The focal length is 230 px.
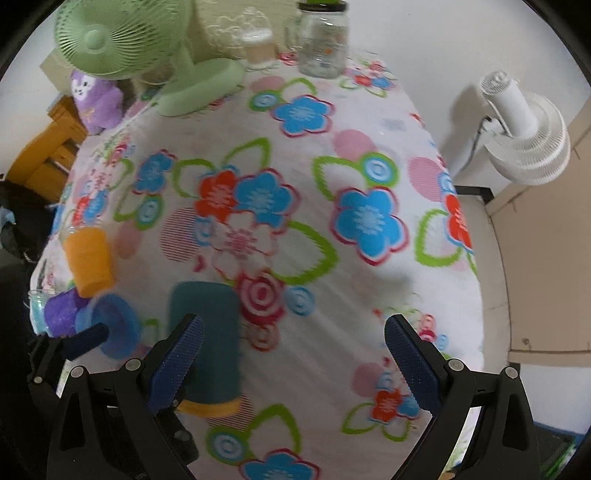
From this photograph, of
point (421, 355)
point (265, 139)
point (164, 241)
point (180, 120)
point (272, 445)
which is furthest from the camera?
point (180, 120)

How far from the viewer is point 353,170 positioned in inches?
9.42

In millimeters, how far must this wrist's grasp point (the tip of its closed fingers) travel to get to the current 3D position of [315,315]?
78

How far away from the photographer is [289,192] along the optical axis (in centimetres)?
23.7

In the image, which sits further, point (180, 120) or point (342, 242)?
point (180, 120)

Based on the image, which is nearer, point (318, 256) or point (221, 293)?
point (221, 293)

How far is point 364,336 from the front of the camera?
19.3 cm

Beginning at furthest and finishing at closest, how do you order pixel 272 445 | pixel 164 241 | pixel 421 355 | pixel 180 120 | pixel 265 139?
1. pixel 180 120
2. pixel 265 139
3. pixel 164 241
4. pixel 272 445
5. pixel 421 355

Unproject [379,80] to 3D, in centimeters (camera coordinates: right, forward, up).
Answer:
(14.9, 28.9, 29.8)

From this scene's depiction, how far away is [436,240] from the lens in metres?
0.211

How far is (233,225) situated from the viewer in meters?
0.232

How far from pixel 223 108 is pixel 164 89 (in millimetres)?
167

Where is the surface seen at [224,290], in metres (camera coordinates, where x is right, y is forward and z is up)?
(-0.056, 0.177, -0.031)

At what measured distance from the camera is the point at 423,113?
496mm

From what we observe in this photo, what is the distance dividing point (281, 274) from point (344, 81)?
0.327 meters

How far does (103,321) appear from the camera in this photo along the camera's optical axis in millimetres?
205

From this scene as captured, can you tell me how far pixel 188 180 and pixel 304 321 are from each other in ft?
0.706

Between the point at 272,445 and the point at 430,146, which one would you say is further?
the point at 430,146

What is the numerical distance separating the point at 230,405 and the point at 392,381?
0.484 feet

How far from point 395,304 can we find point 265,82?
37.7cm

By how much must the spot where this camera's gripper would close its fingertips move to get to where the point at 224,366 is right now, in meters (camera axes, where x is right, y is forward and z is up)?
(-0.053, 0.021, -0.049)

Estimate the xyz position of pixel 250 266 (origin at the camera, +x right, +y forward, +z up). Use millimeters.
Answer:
(-42, 219, -14)

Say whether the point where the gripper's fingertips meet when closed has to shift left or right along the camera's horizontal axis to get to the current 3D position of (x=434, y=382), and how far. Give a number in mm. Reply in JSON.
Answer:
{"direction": "right", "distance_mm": 49}

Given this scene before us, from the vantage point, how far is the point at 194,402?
0.133 m

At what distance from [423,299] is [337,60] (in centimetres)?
35.6

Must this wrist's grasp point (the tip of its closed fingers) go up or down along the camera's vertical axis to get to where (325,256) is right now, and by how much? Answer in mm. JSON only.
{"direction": "up", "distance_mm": 33}

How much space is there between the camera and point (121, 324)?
0.675 ft
